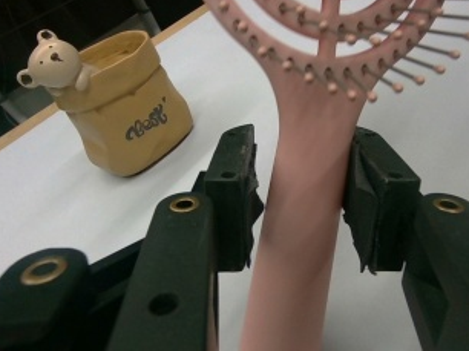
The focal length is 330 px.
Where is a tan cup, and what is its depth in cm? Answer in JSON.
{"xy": [131, 117], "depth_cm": 22.4}
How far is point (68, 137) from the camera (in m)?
0.332
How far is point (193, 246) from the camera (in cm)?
6.3
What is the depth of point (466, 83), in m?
0.224
